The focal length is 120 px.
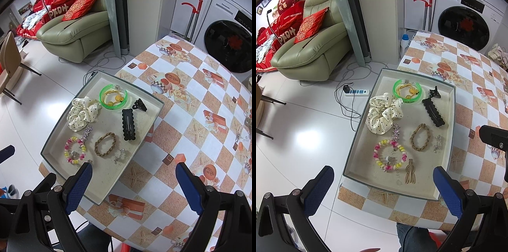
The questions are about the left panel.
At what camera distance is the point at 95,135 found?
30.2cm

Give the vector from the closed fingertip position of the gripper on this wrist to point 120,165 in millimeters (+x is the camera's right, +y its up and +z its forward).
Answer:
(-23, -52, 154)

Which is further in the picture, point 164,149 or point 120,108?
point 120,108

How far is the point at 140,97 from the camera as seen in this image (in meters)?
0.326

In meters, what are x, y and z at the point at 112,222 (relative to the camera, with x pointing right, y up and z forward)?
(-0.039, -0.255, 0.237)

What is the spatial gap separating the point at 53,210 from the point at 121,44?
3.967 ft

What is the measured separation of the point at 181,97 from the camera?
12.66 inches

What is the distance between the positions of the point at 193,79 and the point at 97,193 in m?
0.455

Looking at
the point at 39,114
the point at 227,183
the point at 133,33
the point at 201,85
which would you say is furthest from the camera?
the point at 39,114

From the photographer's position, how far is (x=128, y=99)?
0.326 metres

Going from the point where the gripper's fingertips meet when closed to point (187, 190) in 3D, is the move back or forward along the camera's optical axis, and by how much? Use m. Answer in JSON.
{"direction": "back", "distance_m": 0.049}

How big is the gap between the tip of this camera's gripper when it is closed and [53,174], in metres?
0.111

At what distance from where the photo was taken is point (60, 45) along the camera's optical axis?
0.799m

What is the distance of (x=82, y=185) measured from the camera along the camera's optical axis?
89 mm

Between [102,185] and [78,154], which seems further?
[78,154]

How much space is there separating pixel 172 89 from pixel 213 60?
0.292 m

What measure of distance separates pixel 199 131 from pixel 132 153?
198 mm

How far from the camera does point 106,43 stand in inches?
46.73

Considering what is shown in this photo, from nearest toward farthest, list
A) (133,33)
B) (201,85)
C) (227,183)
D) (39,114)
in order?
(227,183)
(201,85)
(133,33)
(39,114)

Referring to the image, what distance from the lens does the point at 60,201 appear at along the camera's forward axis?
6.1 centimetres

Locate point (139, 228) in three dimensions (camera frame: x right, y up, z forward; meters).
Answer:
(0.030, -0.272, 0.230)

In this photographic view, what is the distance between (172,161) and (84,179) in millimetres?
244

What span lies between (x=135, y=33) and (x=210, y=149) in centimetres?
104.1

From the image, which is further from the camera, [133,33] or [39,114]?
[39,114]

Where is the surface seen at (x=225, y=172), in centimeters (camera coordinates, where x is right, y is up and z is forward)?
(30.4, -13.9, 24.8)

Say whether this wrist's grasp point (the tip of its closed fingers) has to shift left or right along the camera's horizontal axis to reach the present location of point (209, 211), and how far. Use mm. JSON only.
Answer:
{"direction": "right", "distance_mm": 41}

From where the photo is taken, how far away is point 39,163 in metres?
0.887
